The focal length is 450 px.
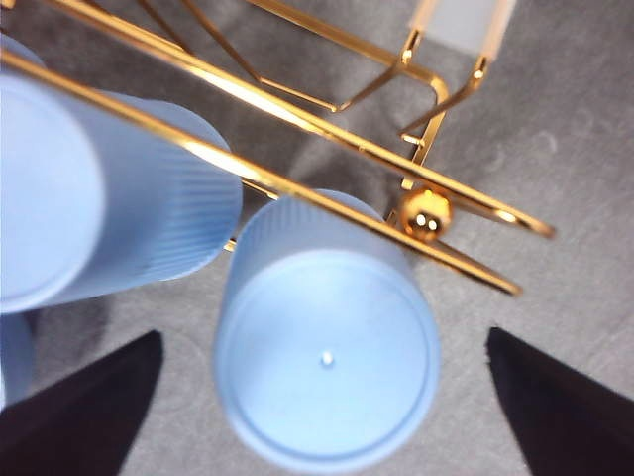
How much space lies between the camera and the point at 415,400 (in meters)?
0.11

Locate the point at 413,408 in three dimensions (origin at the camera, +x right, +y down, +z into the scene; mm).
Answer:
(22, 43, 113)

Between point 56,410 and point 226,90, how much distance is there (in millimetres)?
185

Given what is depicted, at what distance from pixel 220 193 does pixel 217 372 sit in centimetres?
8.1

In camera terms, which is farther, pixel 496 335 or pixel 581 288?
pixel 581 288

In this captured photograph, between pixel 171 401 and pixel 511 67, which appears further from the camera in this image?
pixel 171 401

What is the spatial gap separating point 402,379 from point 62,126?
3.89 inches

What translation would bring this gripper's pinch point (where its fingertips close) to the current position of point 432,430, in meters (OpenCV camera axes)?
(0.063, 0.087, 0.146)

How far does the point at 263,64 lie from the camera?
0.23 meters

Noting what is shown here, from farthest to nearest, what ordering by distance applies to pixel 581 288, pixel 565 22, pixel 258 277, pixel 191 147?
pixel 581 288
pixel 565 22
pixel 191 147
pixel 258 277

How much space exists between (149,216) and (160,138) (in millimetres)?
28

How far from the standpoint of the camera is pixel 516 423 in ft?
0.35

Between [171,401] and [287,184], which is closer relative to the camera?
[287,184]

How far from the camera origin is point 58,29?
0.23 metres

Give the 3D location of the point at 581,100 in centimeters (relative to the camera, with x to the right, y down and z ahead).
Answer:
(13.4, -7.1, 23.5)

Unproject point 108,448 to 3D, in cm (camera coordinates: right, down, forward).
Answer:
(-4.7, 4.6, 9.8)

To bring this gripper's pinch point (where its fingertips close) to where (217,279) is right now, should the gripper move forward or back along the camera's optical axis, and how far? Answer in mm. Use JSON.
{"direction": "forward", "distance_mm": 132}

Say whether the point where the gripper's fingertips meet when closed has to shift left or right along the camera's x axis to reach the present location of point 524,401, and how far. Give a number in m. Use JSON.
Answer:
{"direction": "right", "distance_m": 0.045}

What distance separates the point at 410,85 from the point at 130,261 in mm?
173

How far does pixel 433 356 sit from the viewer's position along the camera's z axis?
111 mm

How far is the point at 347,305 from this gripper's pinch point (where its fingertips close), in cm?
2.1

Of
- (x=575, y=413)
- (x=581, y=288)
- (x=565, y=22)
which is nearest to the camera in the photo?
(x=575, y=413)

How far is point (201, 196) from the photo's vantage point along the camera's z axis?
0.15m

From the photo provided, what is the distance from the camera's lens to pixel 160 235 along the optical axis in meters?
0.13

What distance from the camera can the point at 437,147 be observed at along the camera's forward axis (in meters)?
0.24

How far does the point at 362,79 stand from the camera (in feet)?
0.77

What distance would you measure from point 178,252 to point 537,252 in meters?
0.20
